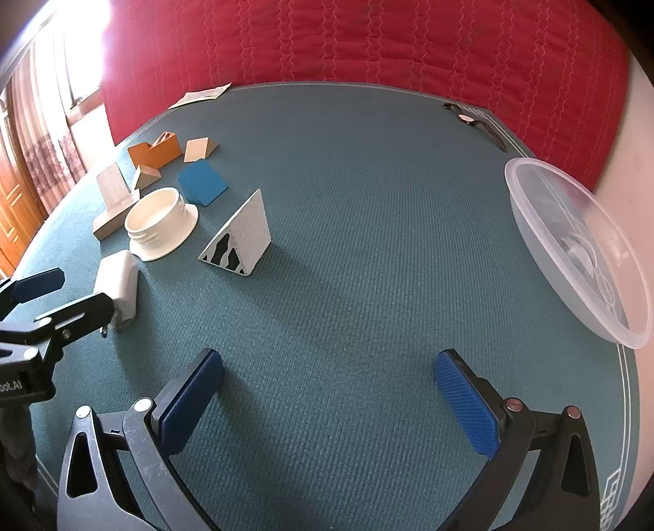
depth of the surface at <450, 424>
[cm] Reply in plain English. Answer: From the lens, the surface at <450, 424> is about 9.2 cm away.
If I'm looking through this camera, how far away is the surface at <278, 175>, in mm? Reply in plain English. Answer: The range from the camera to the surface at <278, 175> is 202 mm.
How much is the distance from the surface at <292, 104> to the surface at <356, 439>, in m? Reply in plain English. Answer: A string stretched from the surface at <292, 104> to the surface at <356, 439> would measure 0.422 m.
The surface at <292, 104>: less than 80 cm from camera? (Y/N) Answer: Y
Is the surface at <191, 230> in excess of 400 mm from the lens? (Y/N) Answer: N
